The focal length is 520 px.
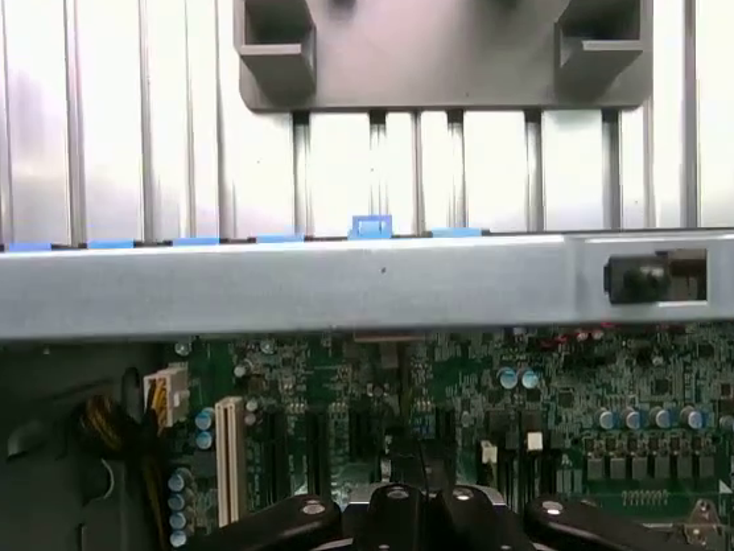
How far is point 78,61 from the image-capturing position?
28.1cm

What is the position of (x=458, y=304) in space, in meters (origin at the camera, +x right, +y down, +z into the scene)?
(0.017, 0.006, 0.098)

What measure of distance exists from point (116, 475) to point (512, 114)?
0.814ft

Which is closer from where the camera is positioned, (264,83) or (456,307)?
(456,307)

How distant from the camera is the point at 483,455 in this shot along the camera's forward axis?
0.742ft

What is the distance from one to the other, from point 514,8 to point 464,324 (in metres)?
0.227

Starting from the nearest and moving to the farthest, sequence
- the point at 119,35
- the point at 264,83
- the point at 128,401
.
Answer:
1. the point at 128,401
2. the point at 264,83
3. the point at 119,35

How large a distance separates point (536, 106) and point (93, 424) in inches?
9.59

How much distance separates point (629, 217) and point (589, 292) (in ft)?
0.625

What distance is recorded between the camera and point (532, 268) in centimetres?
9.8

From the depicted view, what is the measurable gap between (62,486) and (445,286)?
17.2 centimetres

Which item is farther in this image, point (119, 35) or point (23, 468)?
point (119, 35)

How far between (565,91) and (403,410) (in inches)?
7.04

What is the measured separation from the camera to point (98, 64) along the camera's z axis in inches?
11.03

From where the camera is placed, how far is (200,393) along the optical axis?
252mm

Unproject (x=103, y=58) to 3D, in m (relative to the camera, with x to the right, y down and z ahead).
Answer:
(-0.138, -0.113, 0.280)

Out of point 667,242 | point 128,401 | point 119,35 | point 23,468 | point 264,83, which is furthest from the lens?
point 119,35

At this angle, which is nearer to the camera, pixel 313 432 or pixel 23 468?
pixel 23 468

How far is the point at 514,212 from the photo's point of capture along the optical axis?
0.264 metres

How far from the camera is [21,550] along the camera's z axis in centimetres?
16.8

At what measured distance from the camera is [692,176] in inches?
10.22

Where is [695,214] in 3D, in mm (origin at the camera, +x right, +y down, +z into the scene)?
(168, -31, 258)

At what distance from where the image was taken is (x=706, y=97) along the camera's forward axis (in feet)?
0.854
